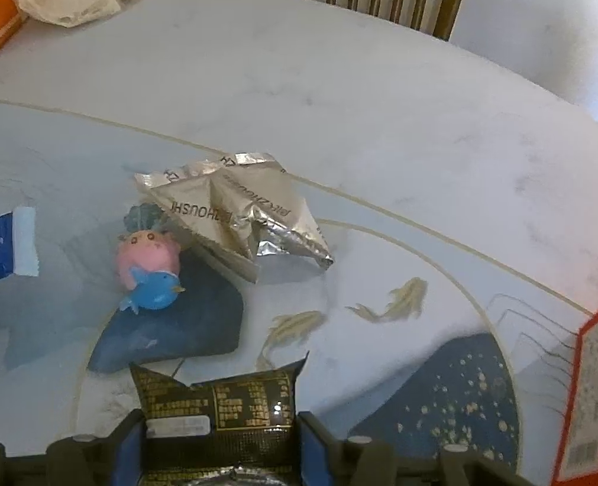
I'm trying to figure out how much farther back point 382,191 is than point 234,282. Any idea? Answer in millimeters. It's 63 millimeters deeper.
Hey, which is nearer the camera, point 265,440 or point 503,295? Point 265,440 is closer to the camera.
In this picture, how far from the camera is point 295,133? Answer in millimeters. It's roughly 333 millimeters from the lens.
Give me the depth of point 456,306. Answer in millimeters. Close to 256 millimeters.
